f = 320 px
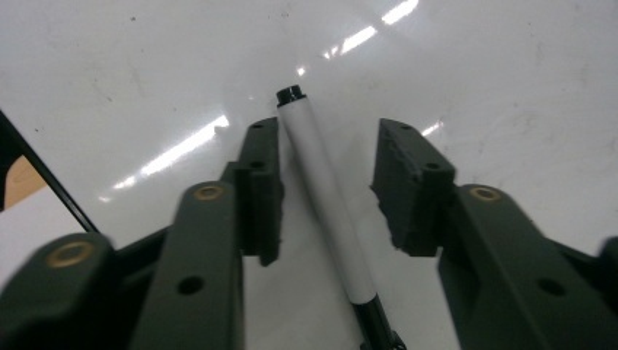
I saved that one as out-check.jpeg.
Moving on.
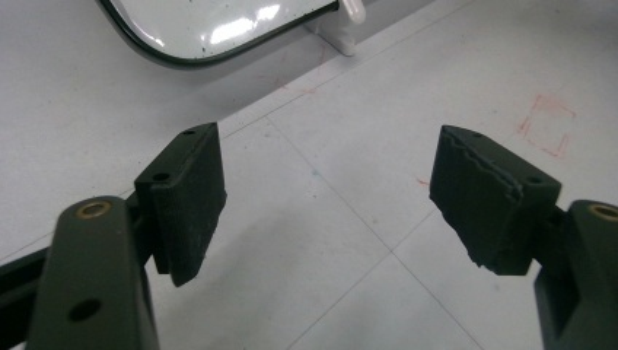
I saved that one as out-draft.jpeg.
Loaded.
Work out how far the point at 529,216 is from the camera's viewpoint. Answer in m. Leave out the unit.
0.072
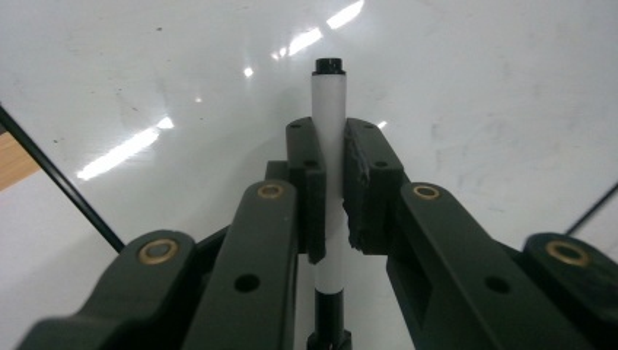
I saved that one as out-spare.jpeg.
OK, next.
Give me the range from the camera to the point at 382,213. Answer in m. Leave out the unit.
0.086
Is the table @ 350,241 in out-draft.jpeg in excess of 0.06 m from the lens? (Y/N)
Y
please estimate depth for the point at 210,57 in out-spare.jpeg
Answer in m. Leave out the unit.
0.103
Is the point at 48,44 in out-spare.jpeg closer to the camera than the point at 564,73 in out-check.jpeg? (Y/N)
Y
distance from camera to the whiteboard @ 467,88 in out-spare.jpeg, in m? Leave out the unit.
0.135
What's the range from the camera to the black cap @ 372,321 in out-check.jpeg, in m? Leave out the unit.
0.111
